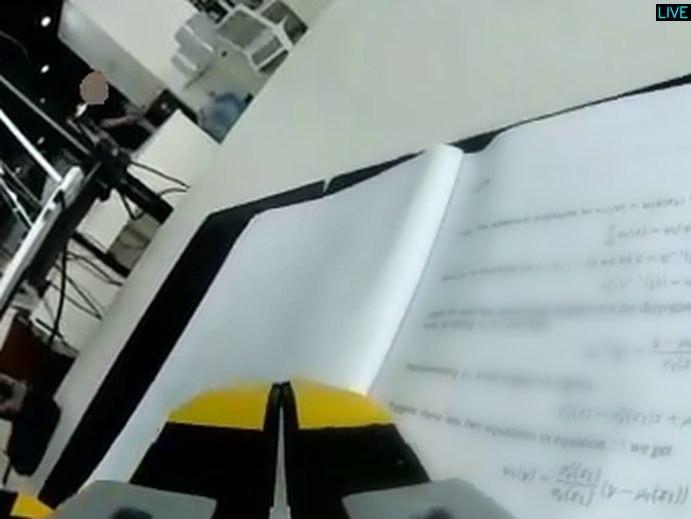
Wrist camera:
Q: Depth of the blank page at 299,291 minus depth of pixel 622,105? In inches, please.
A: ~3.2 inches
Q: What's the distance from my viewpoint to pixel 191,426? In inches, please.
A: ~3.2 inches
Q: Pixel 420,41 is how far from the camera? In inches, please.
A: ~10.7 inches
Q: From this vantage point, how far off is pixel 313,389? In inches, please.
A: ~4.3 inches
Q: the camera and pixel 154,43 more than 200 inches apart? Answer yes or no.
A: No
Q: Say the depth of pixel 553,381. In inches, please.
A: ~3.2 inches
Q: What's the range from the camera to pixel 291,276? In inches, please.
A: ~7.8 inches
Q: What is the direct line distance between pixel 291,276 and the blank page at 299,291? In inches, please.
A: ~0.7 inches
